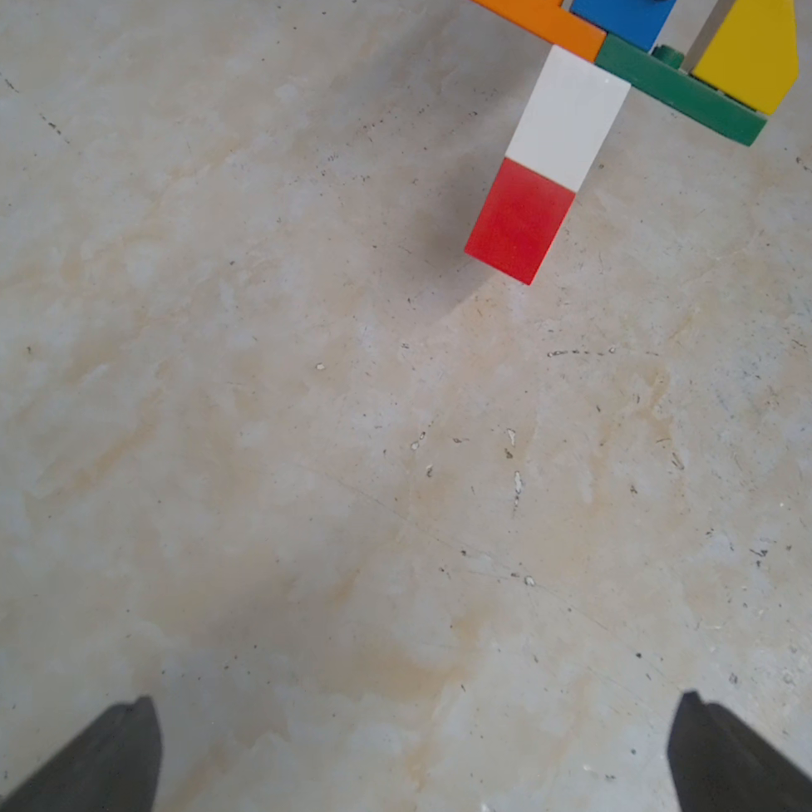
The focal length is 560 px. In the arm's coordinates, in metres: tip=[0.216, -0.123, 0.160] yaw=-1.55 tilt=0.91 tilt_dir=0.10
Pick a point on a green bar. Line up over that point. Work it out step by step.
Green bar: at (686, 95)
Spot straight below the gripper: (435, 689)
Error right in the image ≈ 0.094 m
Error up in the image ≈ 0.166 m
Image right, in the arm's axes = (cos(yaw), sin(yaw)) = (cos(-1.55), sin(-1.55)) = (0.021, -1.000)
Image up, in the arm's axes = (-sin(yaw), cos(yaw)) = (1.000, 0.021)
Move = error right * image right + error up * image up = 0.094 * (0.021, -1.000) + 0.166 * (1.000, 0.021) = (0.168, -0.091) m
Target = tip + move = (0.216, -0.123) + (0.168, -0.091) = (0.384, -0.214) m
Distance to move = sqrt(0.168^2 + (-0.091)^2) = 0.191 m
Lined up to begin with (within 0.02 m)? 0.191 >= 0.02, so no
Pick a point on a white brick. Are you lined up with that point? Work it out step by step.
White brick: at (569, 117)
Spot straight below the gripper: (435, 689)
Error right in the image ≈ 0.064 m
Error up in the image ≈ 0.186 m
Image right, in the arm's axes = (cos(yaw), sin(yaw)) = (cos(-1.55), sin(-1.55)) = (0.021, -1.000)
Image up, in the arm's axes = (-sin(yaw), cos(yaw)) = (1.000, 0.021)
Move = error right * image right + error up * image up = 0.064 * (0.021, -1.000) + 0.186 * (1.000, 0.021) = (0.187, -0.060) m
Target = tip + move = (0.216, -0.123) + (0.187, -0.060) = (0.403, -0.183) m
Distance to move = sqrt(0.187^2 + (-0.060)^2) = 0.196 m
Lined up (within 0.02 m)? 0.196 >= 0.02, so no
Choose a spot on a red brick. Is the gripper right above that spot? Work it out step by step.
Red brick: at (517, 223)
Spot straight below the gripper: (435, 689)
Error right in the image ≈ 0.046 m
Error up in the image ≈ 0.171 m
Image right, in the arm's axes = (cos(yaw), sin(yaw)) = (cos(-1.55), sin(-1.55)) = (0.021, -1.000)
Image up, in the arm's axes = (-sin(yaw), cos(yaw)) = (1.000, 0.021)
Move = error right * image right + error up * image up = 0.046 * (0.021, -1.000) + 0.171 * (1.000, 0.021) = (0.172, -0.042) m
Target = tip + move = (0.216, -0.123) + (0.172, -0.042) = (0.388, -0.165) m
Distance to move = sqrt(0.172^2 + (-0.042)^2) = 0.177 m
Lined up (within 0.02 m)? 0.177 >= 0.02, so no
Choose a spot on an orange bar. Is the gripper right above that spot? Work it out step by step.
Orange bar: at (512, 2)
Spot straight below the gripper: (435, 689)
Error right in the image ≈ 0.038 m
Error up in the image ≈ 0.185 m
Image right, in the arm's axes = (cos(yaw), sin(yaw)) = (cos(-1.55), sin(-1.55)) = (0.021, -1.000)
Image up, in the arm's axes = (-sin(yaw), cos(yaw)) = (1.000, 0.021)
Move = error right * image right + error up * image up = 0.038 * (0.021, -1.000) + 0.185 * (1.000, 0.021) = (0.186, -0.034) m
Target = tip + move = (0.216, -0.123) + (0.186, -0.034) = (0.402, -0.157) m
Distance to move = sqrt(0.186^2 + (-0.034)^2) = 0.189 m
Lined up (within 0.02 m)? 0.189 >= 0.02, so no
